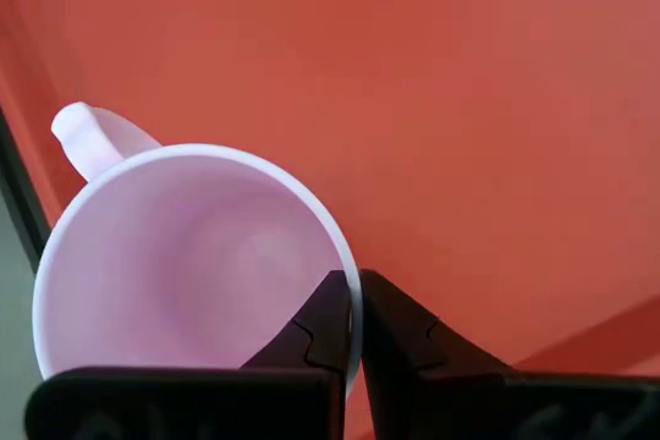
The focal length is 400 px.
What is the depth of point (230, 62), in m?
0.216
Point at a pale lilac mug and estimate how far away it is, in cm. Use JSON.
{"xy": [196, 245], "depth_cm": 15.1}
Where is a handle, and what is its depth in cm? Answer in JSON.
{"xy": [98, 136], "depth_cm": 12.1}
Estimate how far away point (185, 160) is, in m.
0.105
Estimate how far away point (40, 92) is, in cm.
22.5
